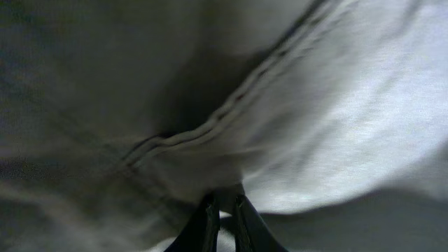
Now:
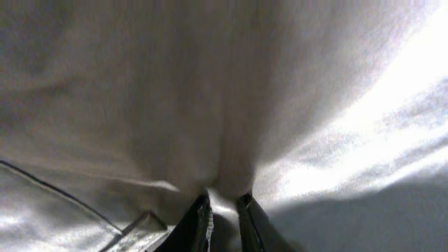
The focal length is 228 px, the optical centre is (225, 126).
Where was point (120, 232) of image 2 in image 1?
out of view
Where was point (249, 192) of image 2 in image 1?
on the gripper
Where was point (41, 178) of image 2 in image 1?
out of view
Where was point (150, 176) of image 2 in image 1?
out of view
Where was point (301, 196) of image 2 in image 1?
out of view
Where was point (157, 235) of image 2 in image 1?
out of view
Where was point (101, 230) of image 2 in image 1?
out of view
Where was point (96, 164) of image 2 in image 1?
out of view
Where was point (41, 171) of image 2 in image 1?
out of view
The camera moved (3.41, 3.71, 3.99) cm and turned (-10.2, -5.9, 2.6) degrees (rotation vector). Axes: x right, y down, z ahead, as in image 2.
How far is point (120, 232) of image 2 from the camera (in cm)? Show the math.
Same point in image 1: out of view, so can't triangulate
Estimated depth: about 10.4 cm
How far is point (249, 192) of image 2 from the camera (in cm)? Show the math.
Same point in image 1: it moves with the camera, so can't triangulate
Estimated depth: about 10.6 cm
